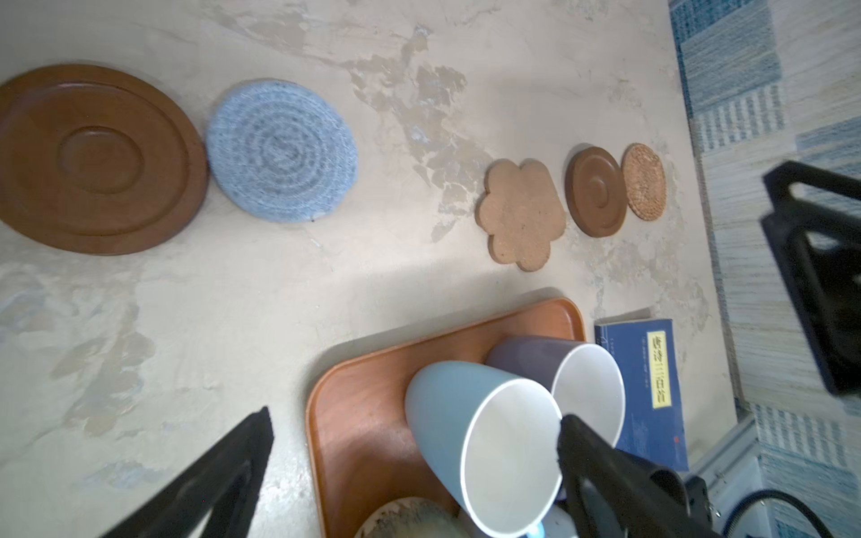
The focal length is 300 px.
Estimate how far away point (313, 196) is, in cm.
23.9
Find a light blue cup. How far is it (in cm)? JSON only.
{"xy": [480, 440], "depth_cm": 23.6}
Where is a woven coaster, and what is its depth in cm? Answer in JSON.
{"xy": [282, 154], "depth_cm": 23.2}
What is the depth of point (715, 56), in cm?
52.7
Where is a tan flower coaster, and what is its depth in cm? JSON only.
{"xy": [518, 214], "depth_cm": 32.9}
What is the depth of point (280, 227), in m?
0.234
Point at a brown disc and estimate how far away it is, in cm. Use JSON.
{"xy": [103, 158], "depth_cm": 18.7}
